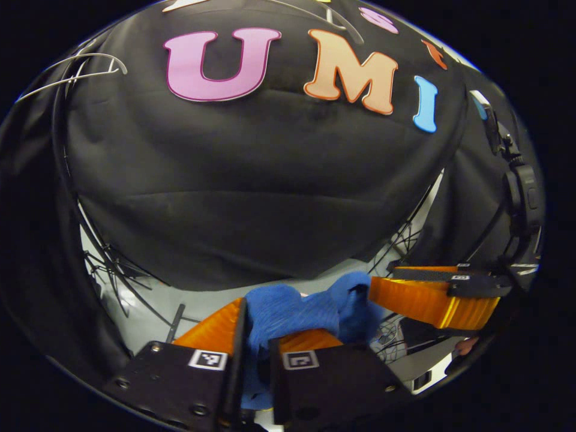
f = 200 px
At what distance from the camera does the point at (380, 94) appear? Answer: Around 0.409 meters.
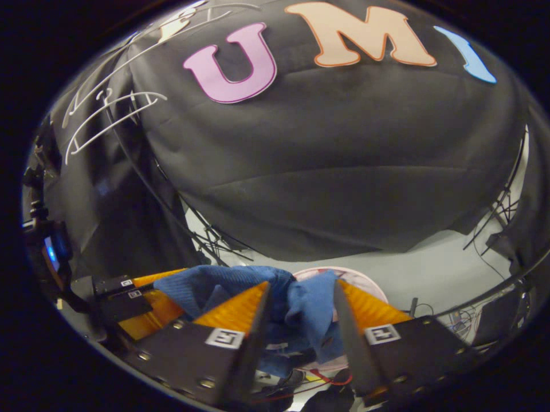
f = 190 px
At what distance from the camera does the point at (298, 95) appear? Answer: Around 0.390 meters.
